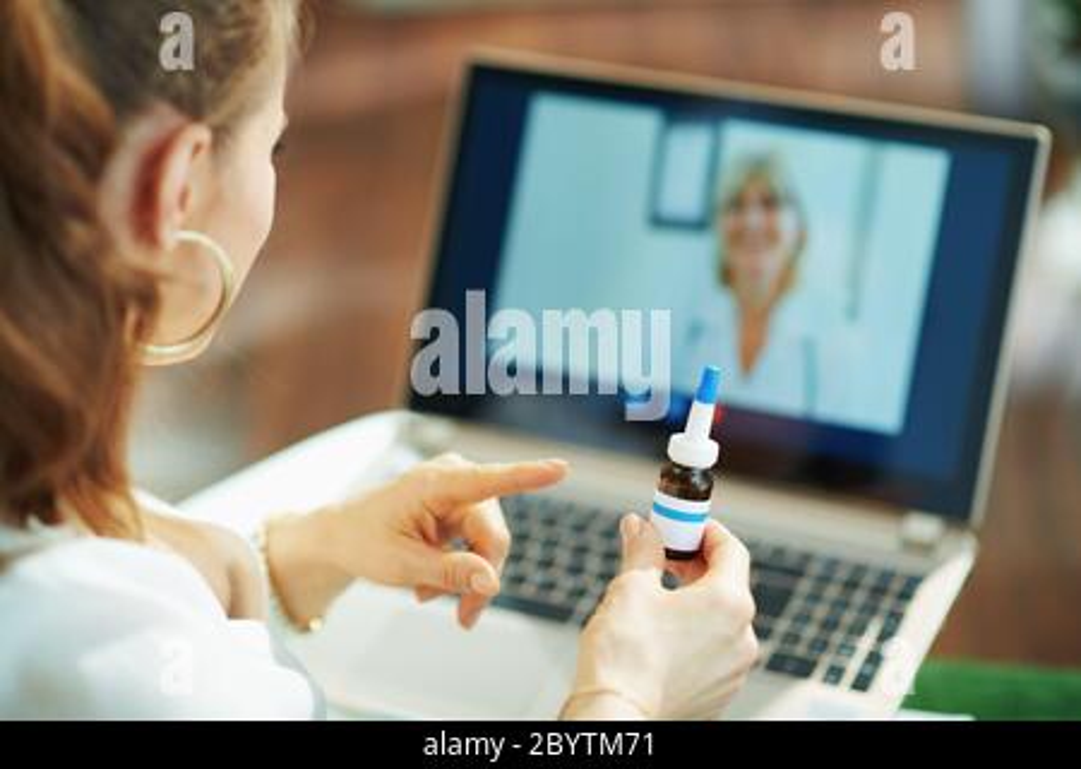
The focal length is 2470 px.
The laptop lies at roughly 143.5 cm from the camera.
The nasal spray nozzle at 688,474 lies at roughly 112.0 cm from the camera.
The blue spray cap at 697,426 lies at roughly 112.4 cm from the camera.
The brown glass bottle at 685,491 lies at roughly 111.8 cm from the camera.
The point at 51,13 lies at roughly 98.7 cm from the camera.
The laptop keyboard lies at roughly 139.1 cm from the camera.
